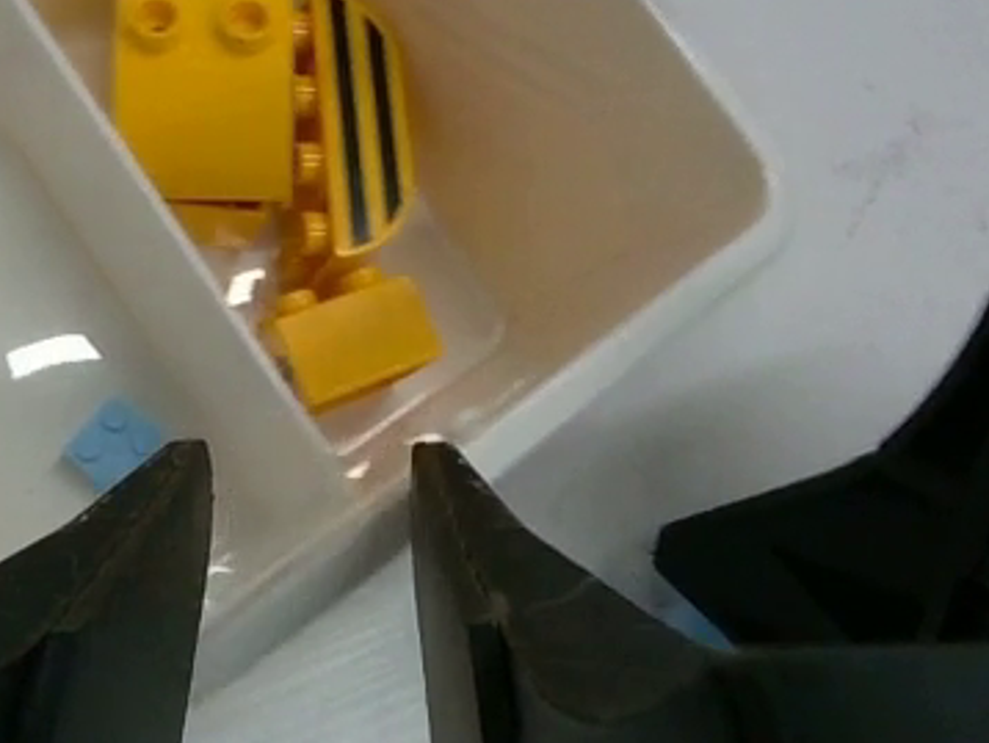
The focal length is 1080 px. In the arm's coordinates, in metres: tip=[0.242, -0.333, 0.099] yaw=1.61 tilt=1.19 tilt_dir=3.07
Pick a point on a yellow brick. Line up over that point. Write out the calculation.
Yellow brick: at (203, 1)
Where the gripper would land: (231, 540)
Offset right in the image ≈ -0.018 m
Offset up in the image ≈ 0.089 m
Image right, in the arm's axes = (cos(yaw), sin(yaw)) = (cos(1.61), sin(1.61)) = (-0.039, 0.999)
Image up, in the arm's axes = (-sin(yaw), cos(yaw)) = (-0.999, -0.039)
Move = offset right × image right + offset up × image up = -0.018 × (-0.039, 0.999) + 0.089 × (-0.999, -0.039) = (-0.088, -0.021) m
Goal = tip + move = (0.242, -0.333) + (-0.088, -0.021) = (0.154, -0.354) m
Length of the move = √((-0.088)² + (-0.021)²) = 0.090 m
Lined up before moving (within 0.02 m)? 0.090 ≥ 0.02, so no
